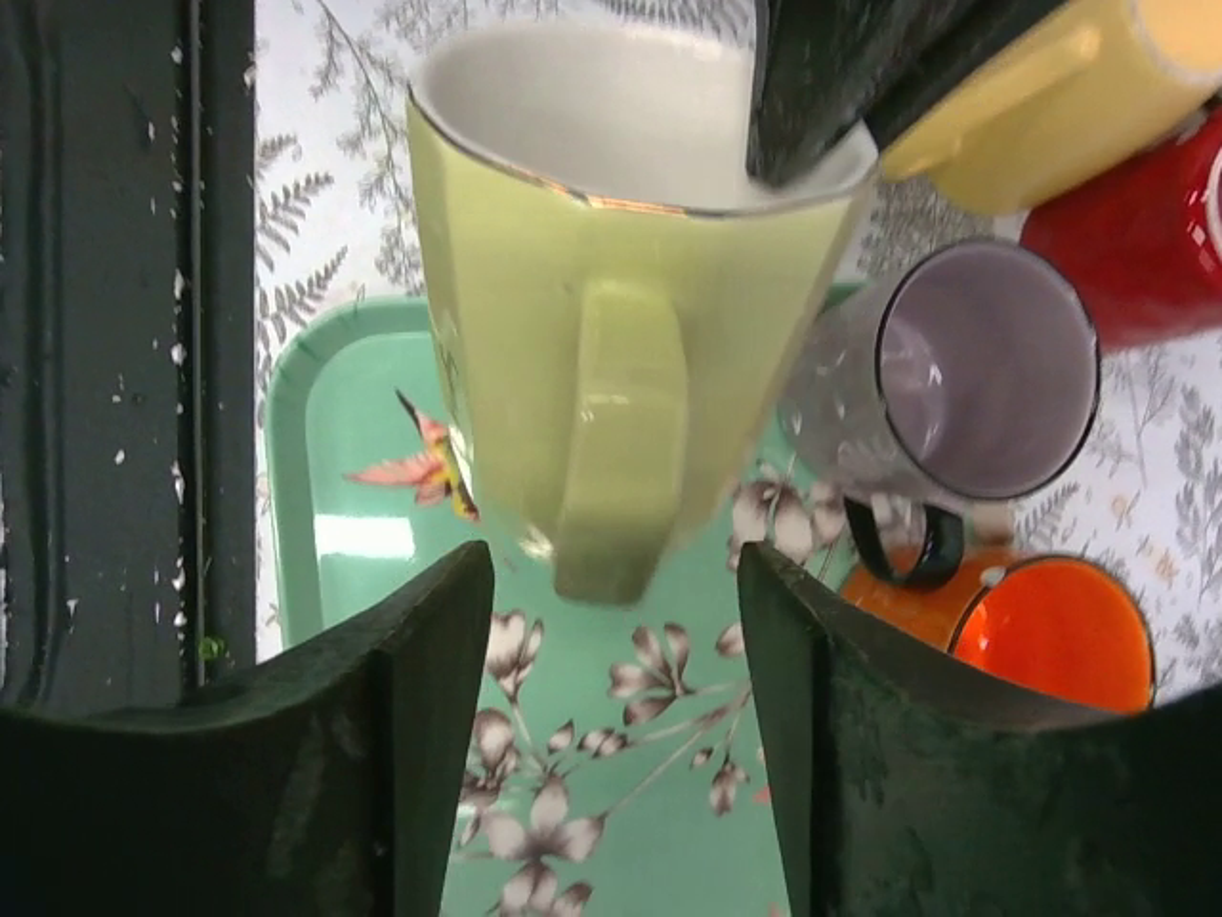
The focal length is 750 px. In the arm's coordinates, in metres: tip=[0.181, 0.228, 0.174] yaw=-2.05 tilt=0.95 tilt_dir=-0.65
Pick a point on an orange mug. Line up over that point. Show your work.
Orange mug: at (1045, 621)
Going straight down, the gripper lands at: (609, 563)
Offset right in the image ≈ 0.205 m
Offset up in the image ≈ -0.036 m
Image right, in the arm's axes = (cos(yaw), sin(yaw)) = (cos(-2.05), sin(-2.05)) = (-0.461, -0.887)
Image up, in the arm's axes = (-sin(yaw), cos(yaw)) = (0.887, -0.461)
Move = offset right × image right + offset up × image up = 0.205 × (-0.461, -0.887) + (-0.036) × (0.887, -0.461) = (-0.126, -0.165) m
New position = tip + move = (0.181, 0.228) + (-0.126, -0.165) = (0.055, 0.063) m
Length of the move = √((-0.126)² + (-0.165)²) = 0.208 m
Lined up before the move (within 0.02 m)? 0.208 ≥ 0.02, so no
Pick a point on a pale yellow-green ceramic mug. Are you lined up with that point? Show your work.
Pale yellow-green ceramic mug: at (625, 295)
Going straight down, the gripper lands at: (609, 563)
Offset right in the image ≈ -0.006 m (as if seen from straight overhead; perspective puts the point's pixel right of the landing spot)
Offset up in the image ≈ 0.043 m
Image right, in the arm's axes = (cos(yaw), sin(yaw)) = (cos(-2.05), sin(-2.05)) = (-0.461, -0.887)
Image up, in the arm's axes = (-sin(yaw), cos(yaw)) = (0.887, -0.461)
Move = offset right × image right + offset up × image up = -0.006 × (-0.461, -0.887) + 0.043 × (0.887, -0.461) = (0.041, -0.015) m
New position = tip + move = (0.181, 0.228) + (0.041, -0.015) = (0.222, 0.213) m
Length of the move = √(0.041² + (-0.015)²) = 0.044 m
Lined up (within 0.02 m)? 0.044 ≥ 0.02, so no
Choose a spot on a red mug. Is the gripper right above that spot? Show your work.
Red mug: at (1131, 237)
Going straight down, the gripper lands at: (609, 563)
Offset right in the image ≈ 0.239 m
Offset up in the image ≈ 0.120 m
Image right, in the arm's axes = (cos(yaw), sin(yaw)) = (cos(-2.05), sin(-2.05)) = (-0.461, -0.887)
Image up, in the arm's axes = (-sin(yaw), cos(yaw)) = (0.887, -0.461)
Move = offset right × image right + offset up × image up = 0.239 × (-0.461, -0.887) + 0.120 × (0.887, -0.461) = (-0.004, -0.267) m
New position = tip + move = (0.181, 0.228) + (-0.004, -0.267) = (0.177, -0.039) m
Length of the move = √((-0.004)² + (-0.267)²) = 0.267 m
Lined up (within 0.02 m)? 0.267 ≥ 0.02, so no
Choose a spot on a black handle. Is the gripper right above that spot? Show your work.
Black handle: at (940, 558)
Going straight down, the gripper lands at: (609, 563)
Offset right in the image ≈ 0.133 m
Offset up in the image ≈ -0.006 m
Image right, in the arm's axes = (cos(yaw), sin(yaw)) = (cos(-2.05), sin(-2.05)) = (-0.461, -0.887)
Image up, in the arm's axes = (-sin(yaw), cos(yaw)) = (0.887, -0.461)
Move = offset right × image right + offset up × image up = 0.133 × (-0.461, -0.887) + (-0.006) × (0.887, -0.461) = (-0.067, -0.115) m
New position = tip + move = (0.181, 0.228) + (-0.067, -0.115) = (0.114, 0.113) m
Length of the move = √((-0.067)² + (-0.115)²) = 0.133 m
Lined up (within 0.02 m)? 0.133 ≥ 0.02, so no
